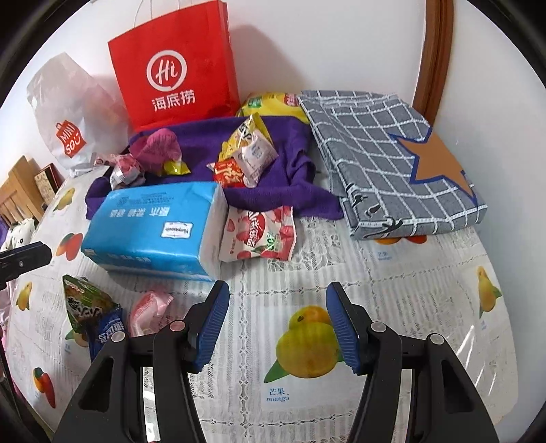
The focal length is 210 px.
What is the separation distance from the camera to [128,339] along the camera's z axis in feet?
0.199

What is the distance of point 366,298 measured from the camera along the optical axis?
17.7cm

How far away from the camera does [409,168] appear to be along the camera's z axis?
267 millimetres

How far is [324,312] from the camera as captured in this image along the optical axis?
0.564 feet

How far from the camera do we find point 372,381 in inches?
1.89

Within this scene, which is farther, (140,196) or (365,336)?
(140,196)

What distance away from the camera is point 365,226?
0.615 ft

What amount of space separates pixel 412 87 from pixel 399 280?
0.516m

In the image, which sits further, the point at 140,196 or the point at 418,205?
the point at 418,205

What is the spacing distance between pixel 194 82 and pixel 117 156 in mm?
182

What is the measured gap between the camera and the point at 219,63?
0.835 feet

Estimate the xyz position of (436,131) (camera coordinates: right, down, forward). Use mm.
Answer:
(417, -264, 386)

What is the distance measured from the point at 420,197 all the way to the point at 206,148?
0.343m

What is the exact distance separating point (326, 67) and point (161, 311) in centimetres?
52.4

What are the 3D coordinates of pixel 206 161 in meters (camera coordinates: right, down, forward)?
(-0.110, -0.110, 0.302)

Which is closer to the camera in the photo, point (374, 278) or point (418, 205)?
point (374, 278)

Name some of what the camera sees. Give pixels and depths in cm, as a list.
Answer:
- folded grey checked cloth [392,153]: 28.4 cm
- pale pink packet [150,307]: 14.4 cm
- tissue pack [154,228]: 15.7 cm
- strawberry packet [259,235]: 19.5 cm

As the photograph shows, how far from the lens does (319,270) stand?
0.197m
